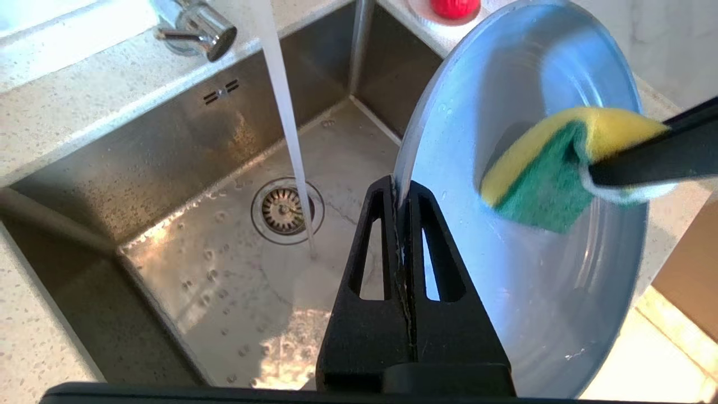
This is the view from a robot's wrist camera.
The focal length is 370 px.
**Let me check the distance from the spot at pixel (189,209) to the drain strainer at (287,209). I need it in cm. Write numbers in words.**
Fifteen centimetres.

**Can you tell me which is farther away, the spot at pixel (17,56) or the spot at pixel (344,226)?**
The spot at pixel (344,226).

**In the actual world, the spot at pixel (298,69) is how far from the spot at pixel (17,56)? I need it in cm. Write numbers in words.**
Thirty centimetres.

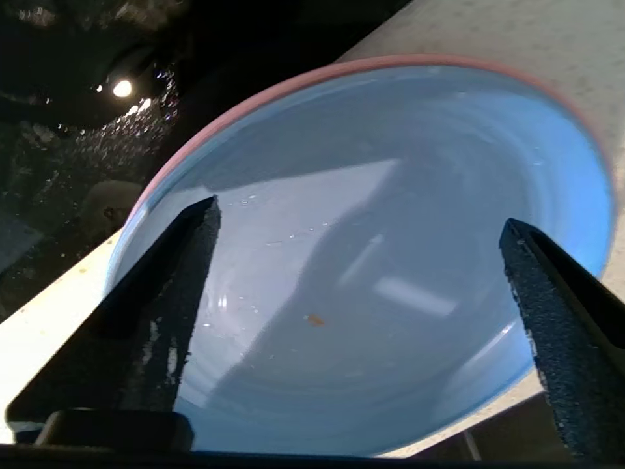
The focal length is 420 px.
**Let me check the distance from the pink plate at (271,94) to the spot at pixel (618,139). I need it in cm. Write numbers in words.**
Fifteen centimetres.

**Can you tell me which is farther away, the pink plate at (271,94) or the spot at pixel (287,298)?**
The spot at pixel (287,298).

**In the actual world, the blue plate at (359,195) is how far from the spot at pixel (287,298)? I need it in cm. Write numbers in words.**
Six centimetres.

